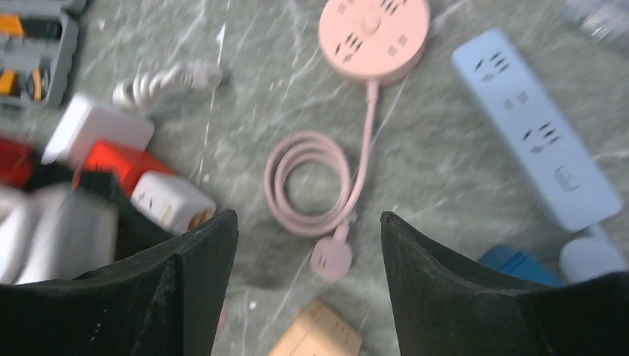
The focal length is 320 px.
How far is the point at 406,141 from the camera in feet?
1.00

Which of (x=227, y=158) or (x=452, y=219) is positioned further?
(x=227, y=158)

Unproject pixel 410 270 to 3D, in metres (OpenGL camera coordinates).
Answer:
(0.027, -0.028, -0.097)

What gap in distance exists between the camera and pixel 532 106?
25.6 cm

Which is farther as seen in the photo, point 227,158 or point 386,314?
point 227,158

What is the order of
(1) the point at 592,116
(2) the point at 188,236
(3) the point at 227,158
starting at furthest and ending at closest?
1. (3) the point at 227,158
2. (1) the point at 592,116
3. (2) the point at 188,236

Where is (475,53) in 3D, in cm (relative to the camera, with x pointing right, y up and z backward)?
(13.2, 10.4, -27.1)

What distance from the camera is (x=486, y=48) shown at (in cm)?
26.9

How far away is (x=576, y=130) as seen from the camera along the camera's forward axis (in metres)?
0.27

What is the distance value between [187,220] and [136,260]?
0.783 ft

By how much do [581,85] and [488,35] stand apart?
9.2 centimetres

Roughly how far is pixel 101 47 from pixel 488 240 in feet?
1.63

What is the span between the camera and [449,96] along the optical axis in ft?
0.98

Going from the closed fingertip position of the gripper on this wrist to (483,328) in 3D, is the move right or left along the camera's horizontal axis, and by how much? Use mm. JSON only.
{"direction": "right", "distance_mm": 34}

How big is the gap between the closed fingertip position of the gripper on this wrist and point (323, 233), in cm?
16.7

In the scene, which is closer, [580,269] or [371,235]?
[580,269]

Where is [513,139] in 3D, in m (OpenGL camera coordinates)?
(0.155, 0.030, -0.257)

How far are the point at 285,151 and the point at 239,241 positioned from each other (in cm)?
10.5

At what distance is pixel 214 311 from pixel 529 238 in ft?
0.87

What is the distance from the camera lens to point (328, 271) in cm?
27.5

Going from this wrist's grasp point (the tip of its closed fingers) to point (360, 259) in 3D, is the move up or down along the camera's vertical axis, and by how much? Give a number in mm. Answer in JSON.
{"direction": "down", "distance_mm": 59}

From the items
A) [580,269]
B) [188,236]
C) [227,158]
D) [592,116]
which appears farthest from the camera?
[227,158]

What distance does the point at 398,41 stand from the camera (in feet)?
0.94

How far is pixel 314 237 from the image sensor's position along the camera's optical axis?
0.32 meters

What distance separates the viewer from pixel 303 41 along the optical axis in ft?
1.12

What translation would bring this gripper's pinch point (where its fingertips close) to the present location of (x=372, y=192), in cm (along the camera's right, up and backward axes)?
(5.6, 0.4, -15.7)

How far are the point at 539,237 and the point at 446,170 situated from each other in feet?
0.30
